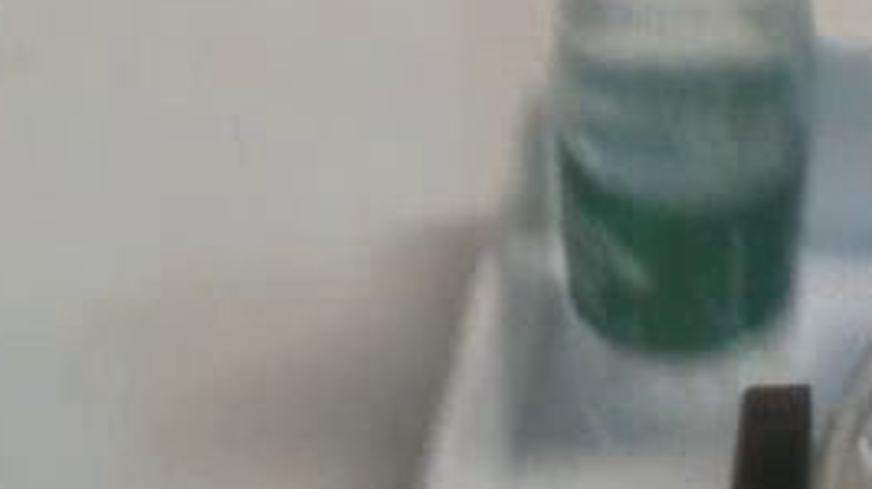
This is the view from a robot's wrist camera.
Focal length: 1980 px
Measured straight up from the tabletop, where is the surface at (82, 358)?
0.0 in.
